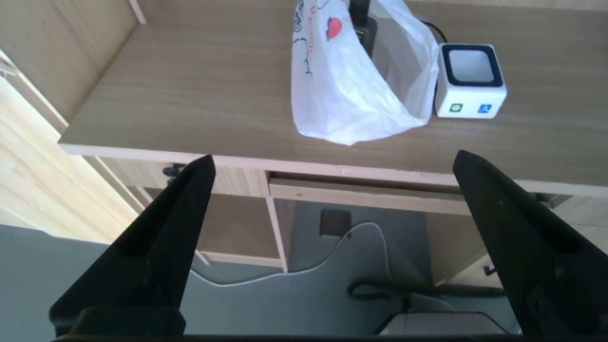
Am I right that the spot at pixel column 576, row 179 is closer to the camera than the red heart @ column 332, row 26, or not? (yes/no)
no
